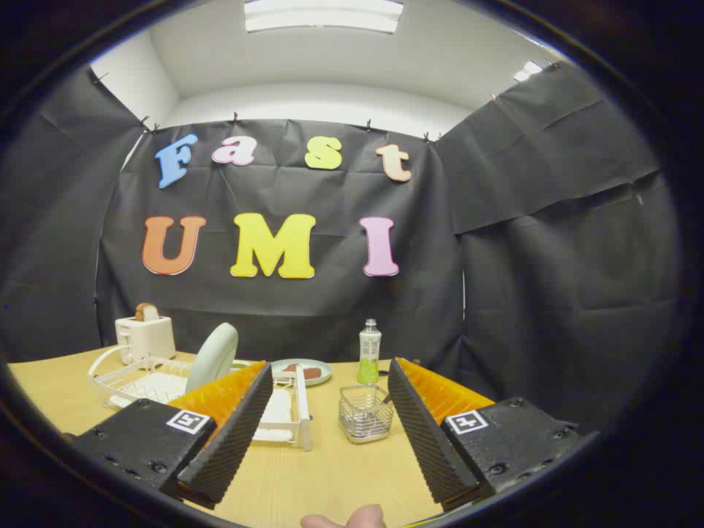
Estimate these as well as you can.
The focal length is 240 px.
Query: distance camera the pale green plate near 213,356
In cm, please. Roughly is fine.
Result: 28 centimetres or so.
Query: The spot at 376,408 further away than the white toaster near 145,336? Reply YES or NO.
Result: NO
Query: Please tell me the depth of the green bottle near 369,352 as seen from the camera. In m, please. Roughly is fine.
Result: About 0.60 metres.
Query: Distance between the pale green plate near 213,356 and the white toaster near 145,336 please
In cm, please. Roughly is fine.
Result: It's about 41 centimetres.
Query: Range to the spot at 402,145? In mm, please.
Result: Roughly 1216 millimetres from the viewpoint.
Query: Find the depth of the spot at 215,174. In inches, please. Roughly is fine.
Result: Approximately 36 inches.
